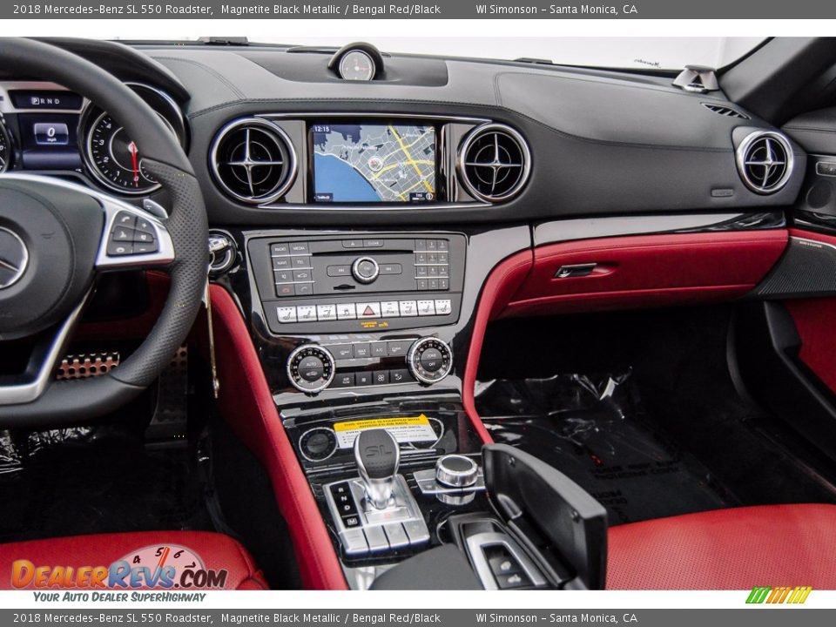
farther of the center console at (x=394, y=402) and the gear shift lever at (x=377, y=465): center console
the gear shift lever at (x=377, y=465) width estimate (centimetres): 4.1
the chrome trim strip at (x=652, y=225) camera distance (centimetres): 128.0
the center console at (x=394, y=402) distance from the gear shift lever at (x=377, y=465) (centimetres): 16.8
